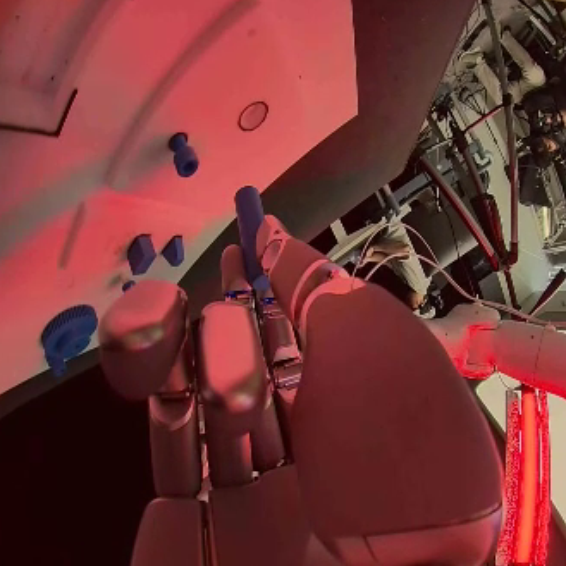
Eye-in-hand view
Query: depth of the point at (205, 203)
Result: 20.6 cm.
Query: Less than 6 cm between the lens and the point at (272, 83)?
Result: No.
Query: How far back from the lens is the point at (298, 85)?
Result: 14.8 cm.
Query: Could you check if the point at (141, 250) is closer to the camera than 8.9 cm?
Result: No.
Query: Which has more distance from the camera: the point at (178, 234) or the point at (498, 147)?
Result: The point at (498, 147).
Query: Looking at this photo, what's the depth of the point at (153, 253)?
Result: 17.8 cm.
